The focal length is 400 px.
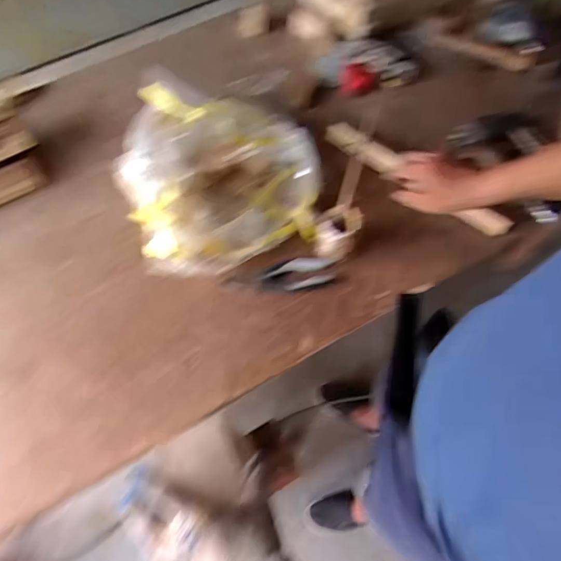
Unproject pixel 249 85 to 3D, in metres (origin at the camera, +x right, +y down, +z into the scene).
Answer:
(-0.067, -0.414, 0.900)

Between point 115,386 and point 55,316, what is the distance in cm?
18.8

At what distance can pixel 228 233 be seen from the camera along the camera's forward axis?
71.9 centimetres

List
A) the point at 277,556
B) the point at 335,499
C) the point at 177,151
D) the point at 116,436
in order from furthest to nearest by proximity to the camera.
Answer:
the point at 335,499 → the point at 177,151 → the point at 116,436 → the point at 277,556

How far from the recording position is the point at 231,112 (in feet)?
2.415

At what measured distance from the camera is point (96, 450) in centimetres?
61.7

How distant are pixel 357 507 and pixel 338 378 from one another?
389mm

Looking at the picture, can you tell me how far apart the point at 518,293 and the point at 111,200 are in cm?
70.4

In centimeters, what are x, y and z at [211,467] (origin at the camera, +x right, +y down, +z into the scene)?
(-8.3, 22.4, 46.4)

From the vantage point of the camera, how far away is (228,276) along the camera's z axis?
720mm

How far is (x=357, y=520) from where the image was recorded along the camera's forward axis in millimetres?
1147

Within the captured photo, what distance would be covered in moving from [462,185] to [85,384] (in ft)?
2.178

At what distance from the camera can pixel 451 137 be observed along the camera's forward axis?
78.7 cm

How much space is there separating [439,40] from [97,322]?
34.45 inches

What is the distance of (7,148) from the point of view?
746mm

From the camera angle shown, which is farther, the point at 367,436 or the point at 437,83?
the point at 367,436

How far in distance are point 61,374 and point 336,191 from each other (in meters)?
0.597

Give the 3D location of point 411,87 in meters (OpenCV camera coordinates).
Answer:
(0.269, -0.395, 0.868)

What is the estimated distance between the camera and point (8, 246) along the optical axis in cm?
76.1

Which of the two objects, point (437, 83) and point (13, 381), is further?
point (437, 83)

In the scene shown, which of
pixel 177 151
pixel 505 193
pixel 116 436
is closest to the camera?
pixel 505 193

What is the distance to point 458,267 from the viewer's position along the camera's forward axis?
2.430 feet

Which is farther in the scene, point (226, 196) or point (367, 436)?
point (367, 436)
